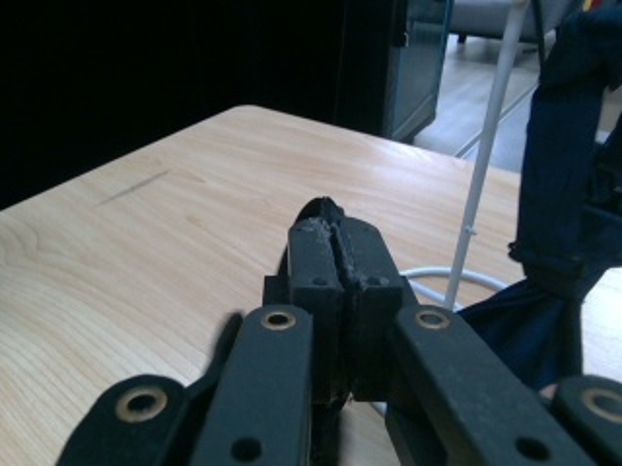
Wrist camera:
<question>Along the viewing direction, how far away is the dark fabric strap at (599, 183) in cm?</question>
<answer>15.0</answer>
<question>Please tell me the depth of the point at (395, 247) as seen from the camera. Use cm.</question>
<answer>34.2</answer>
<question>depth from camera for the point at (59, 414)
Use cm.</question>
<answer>22.8</answer>
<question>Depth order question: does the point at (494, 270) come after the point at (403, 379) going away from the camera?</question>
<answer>yes</answer>
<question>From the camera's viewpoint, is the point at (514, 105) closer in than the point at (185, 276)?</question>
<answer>no</answer>
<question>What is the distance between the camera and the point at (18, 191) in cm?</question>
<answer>98.1</answer>
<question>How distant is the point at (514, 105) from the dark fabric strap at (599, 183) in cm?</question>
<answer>249.4</answer>
